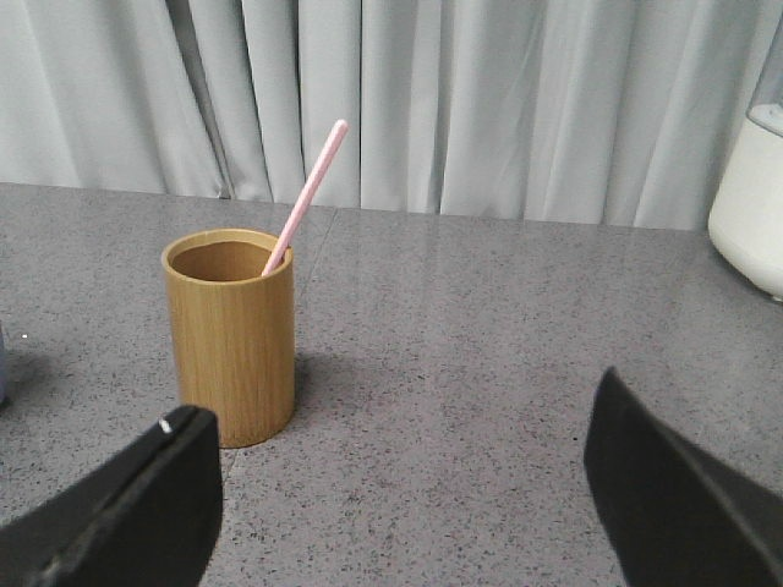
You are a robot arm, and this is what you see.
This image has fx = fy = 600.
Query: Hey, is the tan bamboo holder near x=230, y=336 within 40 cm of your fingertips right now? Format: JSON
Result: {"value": true}
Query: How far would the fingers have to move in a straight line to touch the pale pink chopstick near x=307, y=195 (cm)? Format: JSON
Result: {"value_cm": 28.4}
